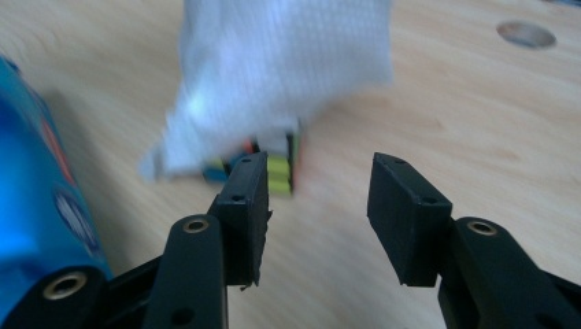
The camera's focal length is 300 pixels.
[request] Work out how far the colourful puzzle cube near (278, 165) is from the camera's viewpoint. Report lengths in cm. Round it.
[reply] 16
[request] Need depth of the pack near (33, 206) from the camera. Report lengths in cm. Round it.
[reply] 11
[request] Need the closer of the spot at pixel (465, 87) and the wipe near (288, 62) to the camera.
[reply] wipe near (288, 62)
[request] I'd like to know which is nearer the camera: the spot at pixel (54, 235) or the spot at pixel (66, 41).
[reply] spot at pixel (54, 235)
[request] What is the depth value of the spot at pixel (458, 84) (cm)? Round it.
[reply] 24
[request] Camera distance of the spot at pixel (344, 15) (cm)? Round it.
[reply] 12
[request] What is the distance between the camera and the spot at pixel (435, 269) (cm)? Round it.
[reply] 8
